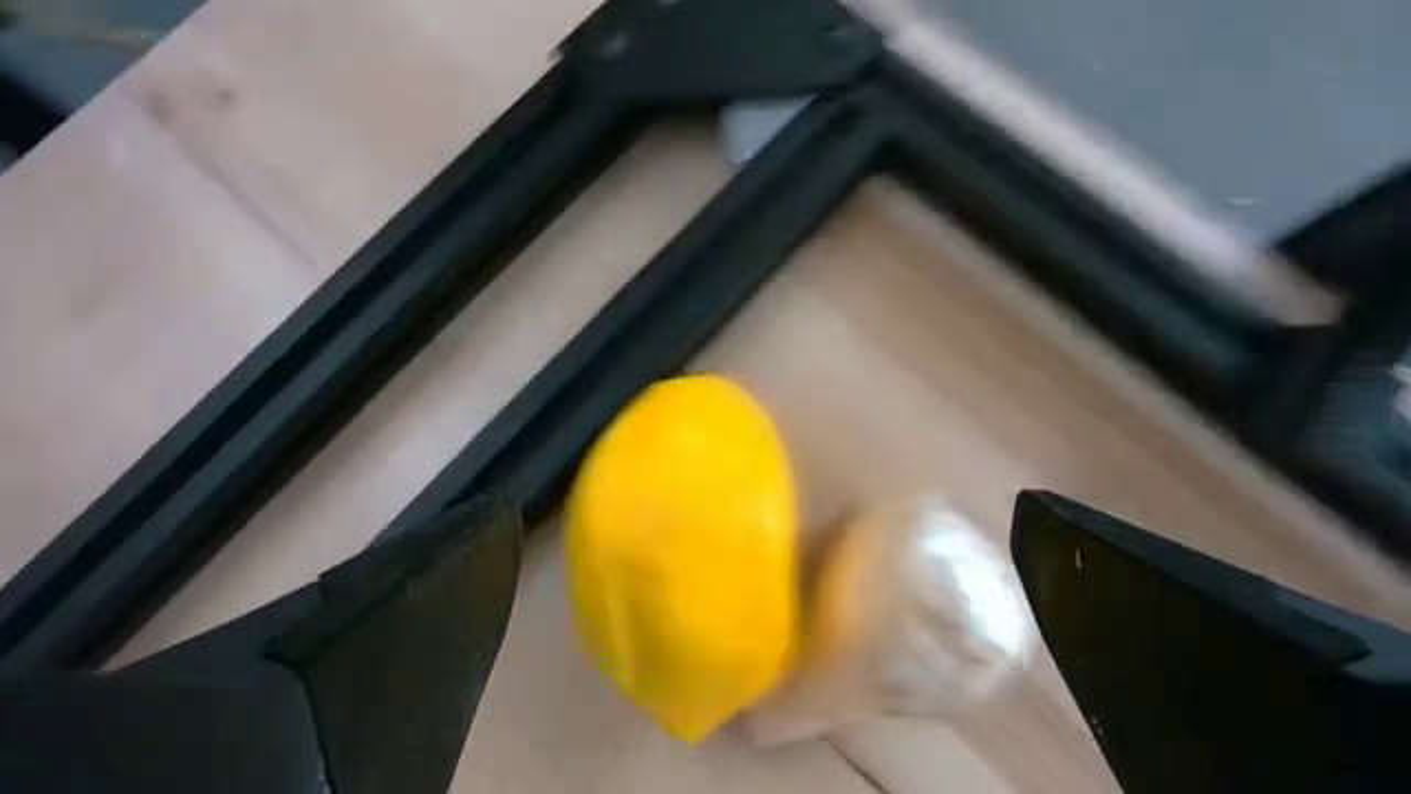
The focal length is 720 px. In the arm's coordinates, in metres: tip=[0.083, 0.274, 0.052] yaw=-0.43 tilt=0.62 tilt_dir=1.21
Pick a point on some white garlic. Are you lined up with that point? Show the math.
White garlic: pixel (938, 607)
Spot straight below the gripper: (771, 539)
Gap right in the picture ≈ 0.031 m
Gap up in the picture ≈ -0.012 m
Picture right, in the arm's axes = (cos(yaw), sin(yaw)) = (cos(-0.43), sin(-0.43)) = (0.909, -0.417)
Picture up, in the arm's axes = (-sin(yaw), cos(yaw)) = (0.417, 0.909)
Move = gap right × picture right + gap up × picture up = 0.031 × (0.909, -0.417) + (-0.012) × (0.417, 0.909) = (0.023, -0.024) m
New position = tip + move = (0.083, 0.274) + (0.023, -0.024) = (0.106, 0.250) m
Length of the move = √(0.023² + (-0.024)²) = 0.033 m
Lined up (within 0.02 m)? 0.033 ≥ 0.02, so no
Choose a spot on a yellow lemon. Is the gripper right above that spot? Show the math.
Yellow lemon: pixel (686, 550)
Spot straight below the gripper: (771, 539)
Gap right in the picture ≈ -0.016 m
Gap up in the picture ≈ -0.002 m
Picture right, in the arm's axes = (cos(yaw), sin(yaw)) = (cos(-0.43), sin(-0.43)) = (0.909, -0.417)
Picture up, in the arm's axes = (-sin(yaw), cos(yaw)) = (0.417, 0.909)
Move = gap right × picture right + gap up × picture up = -0.016 × (0.909, -0.417) + (-0.002) × (0.417, 0.909) = (-0.015, 0.005) m
New position = tip + move = (0.083, 0.274) + (-0.015, 0.005) = (0.068, 0.279) m
Length of the move = √((-0.015)² + 0.005²) = 0.016 m
Lined up (within 0.02 m)? 0.016 < 0.02, so yes
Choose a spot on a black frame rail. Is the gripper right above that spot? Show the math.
Black frame rail: pixel (691, 279)
Spot straight below the gripper: (771, 539)
Gap right in the picture ≈ -0.016 m
Gap up in the picture ≈ 0.062 m
Picture right, in the arm's axes = (cos(yaw), sin(yaw)) = (cos(-0.43), sin(-0.43)) = (0.909, -0.417)
Picture up, in the arm's axes = (-sin(yaw), cos(yaw)) = (0.417, 0.909)
Move = gap right × picture right + gap up × picture up = -0.016 × (0.909, -0.417) + 0.062 × (0.417, 0.909) = (0.011, 0.063) m
New position = tip + move = (0.083, 0.274) + (0.011, 0.063) = (0.094, 0.337) m
Length of the move = √(0.011² + 0.063²) = 0.064 m
Lined up (within 0.02 m)? 0.064 ≥ 0.02, so no
